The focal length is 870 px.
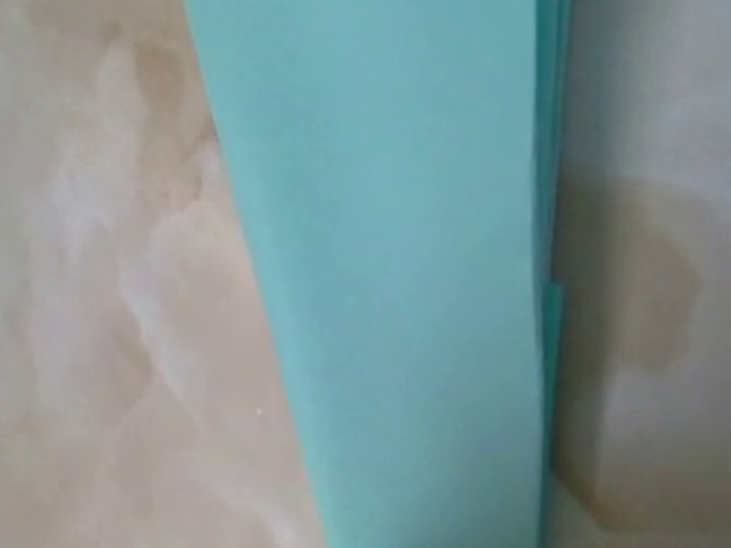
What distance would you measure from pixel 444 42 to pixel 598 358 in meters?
0.032

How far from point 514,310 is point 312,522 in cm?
3.9

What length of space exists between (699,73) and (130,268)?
0.076 m

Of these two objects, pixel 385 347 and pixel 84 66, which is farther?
pixel 84 66

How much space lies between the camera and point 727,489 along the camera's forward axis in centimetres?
7.0

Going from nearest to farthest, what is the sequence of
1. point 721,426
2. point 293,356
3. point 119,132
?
point 721,426
point 293,356
point 119,132

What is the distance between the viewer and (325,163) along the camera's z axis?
0.091 metres

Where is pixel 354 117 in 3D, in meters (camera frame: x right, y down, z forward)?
(-0.001, -0.016, 0.088)

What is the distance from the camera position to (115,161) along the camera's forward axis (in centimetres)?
11.6

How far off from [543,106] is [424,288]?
0.020 metres

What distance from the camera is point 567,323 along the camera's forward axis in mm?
78

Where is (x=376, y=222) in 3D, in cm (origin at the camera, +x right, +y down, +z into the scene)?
(0.1, -0.5, 8.7)

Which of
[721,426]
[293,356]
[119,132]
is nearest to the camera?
[721,426]

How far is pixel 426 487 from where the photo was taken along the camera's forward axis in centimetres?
8.5

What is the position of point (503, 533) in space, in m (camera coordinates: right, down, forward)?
(0.013, 0.025, 0.081)

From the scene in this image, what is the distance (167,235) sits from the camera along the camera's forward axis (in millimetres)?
111

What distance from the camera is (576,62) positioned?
0.248 feet

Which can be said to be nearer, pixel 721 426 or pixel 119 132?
pixel 721 426

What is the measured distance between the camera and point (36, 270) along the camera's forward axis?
131 mm

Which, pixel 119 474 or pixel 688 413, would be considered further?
pixel 119 474

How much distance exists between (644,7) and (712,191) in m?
0.016

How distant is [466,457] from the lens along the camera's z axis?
0.082 metres

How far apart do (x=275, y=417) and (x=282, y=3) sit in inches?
1.83
